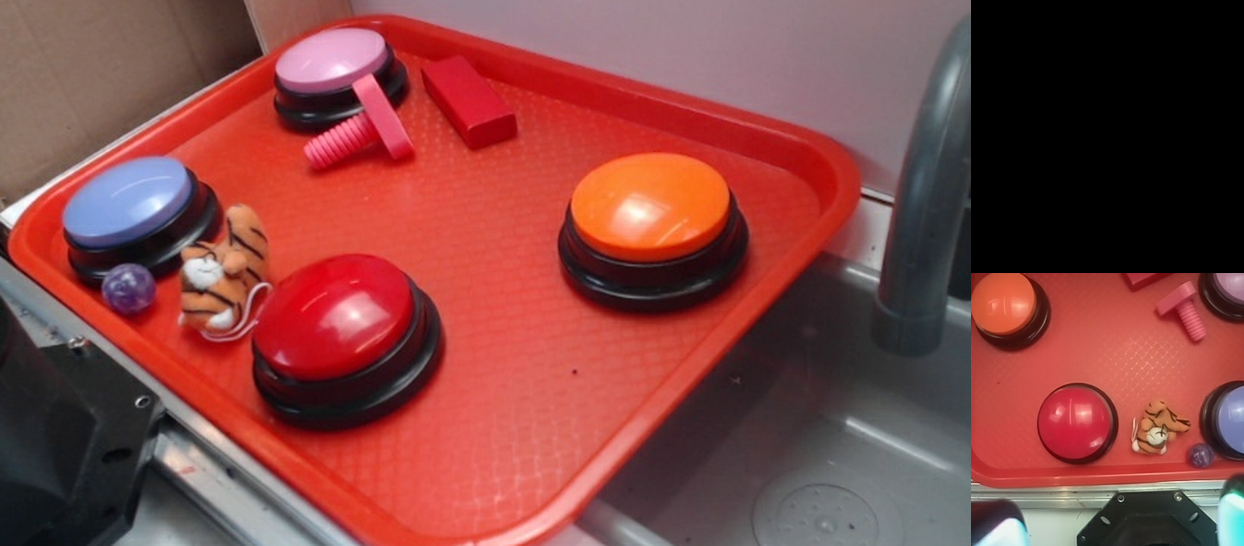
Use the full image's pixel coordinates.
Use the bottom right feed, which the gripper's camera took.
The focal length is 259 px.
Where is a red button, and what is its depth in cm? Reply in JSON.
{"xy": [1076, 422], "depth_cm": 24.5}
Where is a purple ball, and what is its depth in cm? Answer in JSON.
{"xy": [1199, 456], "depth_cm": 26.3}
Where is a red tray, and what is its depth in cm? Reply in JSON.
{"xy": [1123, 349], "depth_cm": 28.2}
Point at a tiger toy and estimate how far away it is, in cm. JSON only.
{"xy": [1157, 428], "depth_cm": 25.5}
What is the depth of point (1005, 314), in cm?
25.1
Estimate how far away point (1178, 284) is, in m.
0.29
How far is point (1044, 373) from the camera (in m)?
0.28
